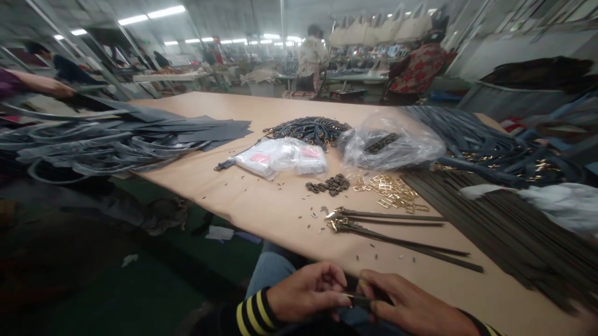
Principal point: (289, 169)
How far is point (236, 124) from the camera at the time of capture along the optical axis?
826 mm

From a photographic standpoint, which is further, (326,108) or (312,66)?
(312,66)

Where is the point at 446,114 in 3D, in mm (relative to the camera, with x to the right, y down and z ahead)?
(817, -384, 774)

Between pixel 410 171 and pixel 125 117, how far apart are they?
1.075 m

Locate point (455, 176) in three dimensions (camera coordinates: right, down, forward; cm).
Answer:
(46.7, 2.4, 41.8)

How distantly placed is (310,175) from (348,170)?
11.9 cm

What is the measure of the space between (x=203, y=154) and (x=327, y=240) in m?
0.606

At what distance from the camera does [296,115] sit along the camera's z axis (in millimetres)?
1705

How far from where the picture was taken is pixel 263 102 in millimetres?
1794

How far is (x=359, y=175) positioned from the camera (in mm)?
460

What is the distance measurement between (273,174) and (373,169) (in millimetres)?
309

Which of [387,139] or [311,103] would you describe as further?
[311,103]

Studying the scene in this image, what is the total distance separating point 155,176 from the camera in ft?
1.705

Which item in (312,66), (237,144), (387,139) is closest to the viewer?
(387,139)

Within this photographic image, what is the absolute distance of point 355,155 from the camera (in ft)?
1.518

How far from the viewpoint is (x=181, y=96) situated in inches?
64.25

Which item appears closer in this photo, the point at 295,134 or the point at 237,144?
the point at 295,134

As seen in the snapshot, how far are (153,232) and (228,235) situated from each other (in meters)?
0.562

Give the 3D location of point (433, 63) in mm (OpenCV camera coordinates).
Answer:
(1662, -1645, 1717)

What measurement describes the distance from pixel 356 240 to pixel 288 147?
1.248 feet

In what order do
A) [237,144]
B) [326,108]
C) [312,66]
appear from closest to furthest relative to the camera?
[237,144]
[326,108]
[312,66]

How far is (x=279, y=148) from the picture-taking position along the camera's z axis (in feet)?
1.690

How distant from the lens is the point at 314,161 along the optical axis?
1.529 feet
